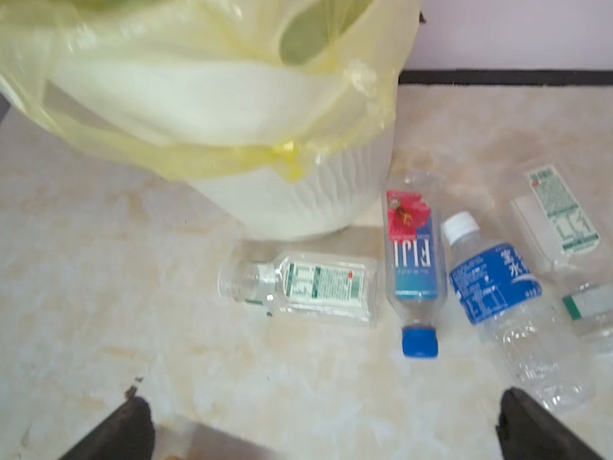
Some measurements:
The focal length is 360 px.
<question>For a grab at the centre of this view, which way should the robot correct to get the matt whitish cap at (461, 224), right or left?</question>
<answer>right</answer>
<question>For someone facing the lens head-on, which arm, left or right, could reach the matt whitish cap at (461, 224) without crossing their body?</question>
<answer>left</answer>
